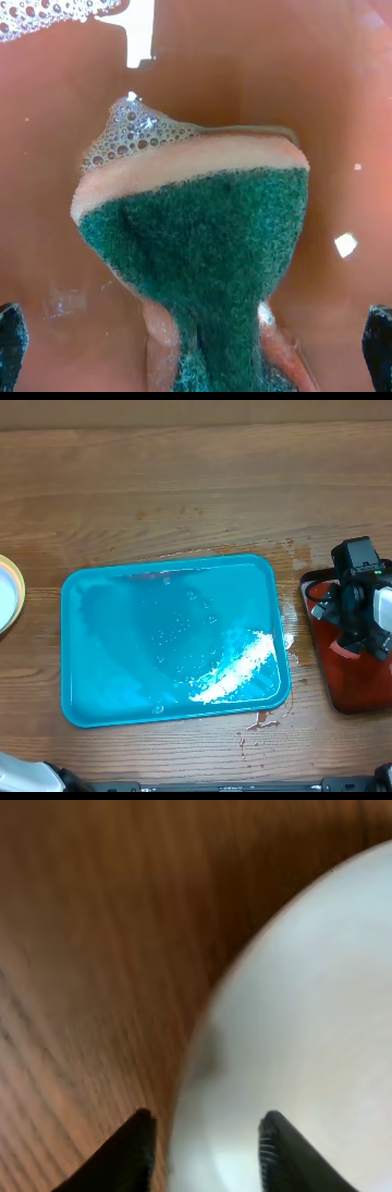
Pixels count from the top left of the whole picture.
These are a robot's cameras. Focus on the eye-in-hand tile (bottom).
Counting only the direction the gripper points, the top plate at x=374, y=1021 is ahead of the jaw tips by 3.0 inches.
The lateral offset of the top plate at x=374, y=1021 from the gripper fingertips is 3.1 inches right.
